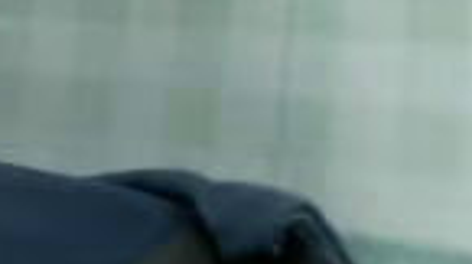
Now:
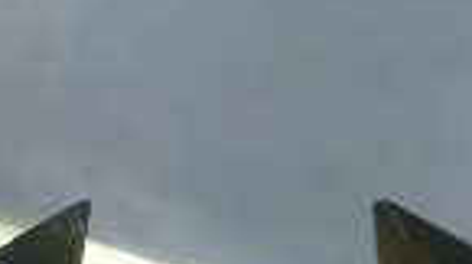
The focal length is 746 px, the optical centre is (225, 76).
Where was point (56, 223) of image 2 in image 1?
on the gripper
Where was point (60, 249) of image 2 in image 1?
on the gripper
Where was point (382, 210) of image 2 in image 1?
on the gripper
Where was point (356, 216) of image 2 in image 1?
out of view
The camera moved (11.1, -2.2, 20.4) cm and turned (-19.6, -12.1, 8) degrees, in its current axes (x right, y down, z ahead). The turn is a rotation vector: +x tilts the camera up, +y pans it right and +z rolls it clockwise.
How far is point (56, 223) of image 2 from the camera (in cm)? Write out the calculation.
In image 1: it moves with the camera, so can't triangulate
Depth ≈ 17.6 cm
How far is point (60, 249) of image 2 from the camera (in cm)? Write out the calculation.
In image 1: it moves with the camera, so can't triangulate
Depth ≈ 16.7 cm
